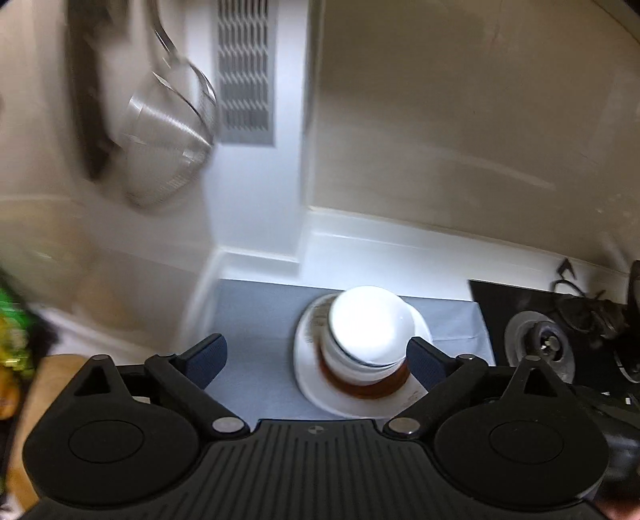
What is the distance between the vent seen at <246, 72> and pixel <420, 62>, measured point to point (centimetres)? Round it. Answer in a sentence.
It's about 29 cm.
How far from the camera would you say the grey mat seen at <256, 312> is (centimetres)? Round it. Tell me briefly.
Around 51 cm.
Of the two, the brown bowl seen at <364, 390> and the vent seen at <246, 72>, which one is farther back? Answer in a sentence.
The farther one is the brown bowl.
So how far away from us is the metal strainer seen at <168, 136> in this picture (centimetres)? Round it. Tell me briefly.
Approximately 26 cm.
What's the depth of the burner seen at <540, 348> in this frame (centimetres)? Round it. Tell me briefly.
46 cm or so.
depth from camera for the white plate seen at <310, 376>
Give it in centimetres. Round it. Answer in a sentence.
It's roughly 44 cm from the lens.
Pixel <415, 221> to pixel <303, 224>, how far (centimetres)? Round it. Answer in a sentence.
I get 28 cm.
